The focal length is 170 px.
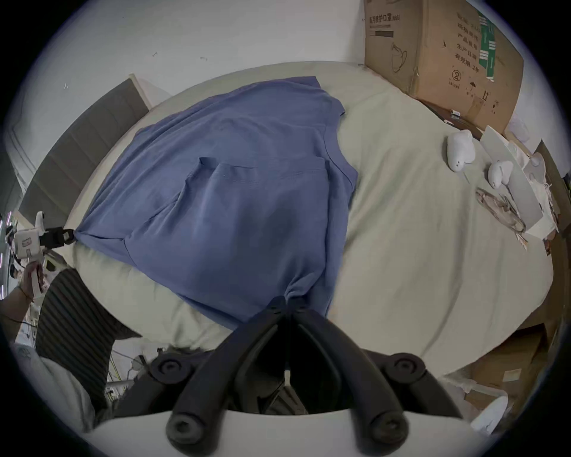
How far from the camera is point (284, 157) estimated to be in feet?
0.65

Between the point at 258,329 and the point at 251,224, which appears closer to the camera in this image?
the point at 258,329

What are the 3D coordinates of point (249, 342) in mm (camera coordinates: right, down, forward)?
(-16, 49, 61)

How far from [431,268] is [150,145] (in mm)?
565

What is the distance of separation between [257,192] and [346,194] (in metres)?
0.09

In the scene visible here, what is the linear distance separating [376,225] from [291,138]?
0.16 metres

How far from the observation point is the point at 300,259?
147mm

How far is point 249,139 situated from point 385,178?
0.19 metres

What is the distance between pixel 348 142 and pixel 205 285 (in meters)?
0.24

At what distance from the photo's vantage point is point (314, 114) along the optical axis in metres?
0.23

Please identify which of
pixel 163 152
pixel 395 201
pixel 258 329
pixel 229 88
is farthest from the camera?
pixel 229 88

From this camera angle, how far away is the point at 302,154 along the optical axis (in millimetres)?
197

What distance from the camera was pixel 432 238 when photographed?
12.5cm

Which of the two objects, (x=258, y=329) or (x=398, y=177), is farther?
(x=398, y=177)

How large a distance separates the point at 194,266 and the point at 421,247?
0.23 meters

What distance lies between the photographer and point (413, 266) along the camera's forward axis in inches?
4.68

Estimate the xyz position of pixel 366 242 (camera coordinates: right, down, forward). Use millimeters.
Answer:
(70, 12, 133)

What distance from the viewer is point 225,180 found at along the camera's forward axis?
193 mm

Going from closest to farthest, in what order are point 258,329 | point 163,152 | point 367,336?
point 258,329
point 367,336
point 163,152

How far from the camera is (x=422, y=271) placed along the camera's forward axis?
4.55 inches

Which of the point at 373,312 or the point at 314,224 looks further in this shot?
the point at 314,224

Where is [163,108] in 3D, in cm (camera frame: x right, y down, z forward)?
(-64.1, -63.1, 57.9)

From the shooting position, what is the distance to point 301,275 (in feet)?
0.47
